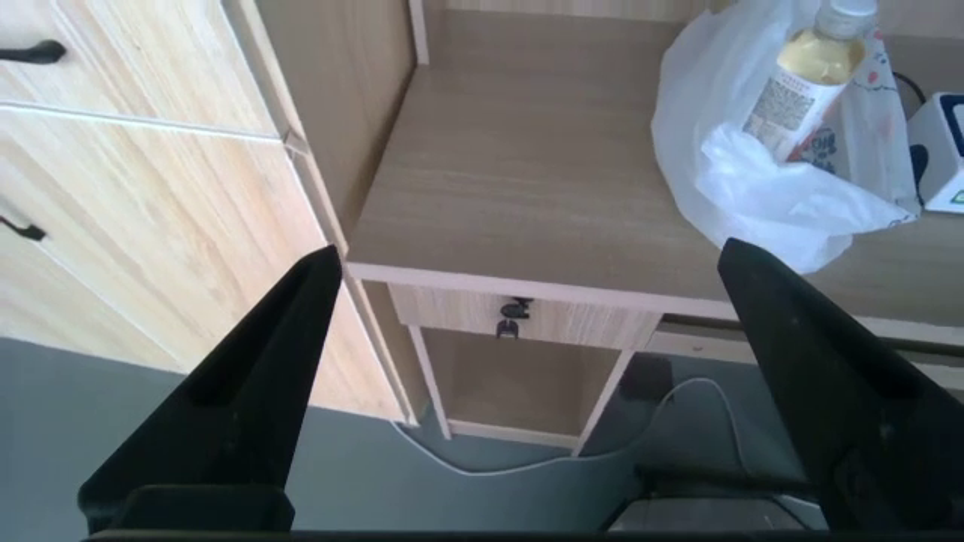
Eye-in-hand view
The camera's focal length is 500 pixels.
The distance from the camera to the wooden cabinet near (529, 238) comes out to 49.1 centimetres.
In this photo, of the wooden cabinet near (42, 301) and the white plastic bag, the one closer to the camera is the white plastic bag.
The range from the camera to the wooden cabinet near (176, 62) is 36.9 centimetres.
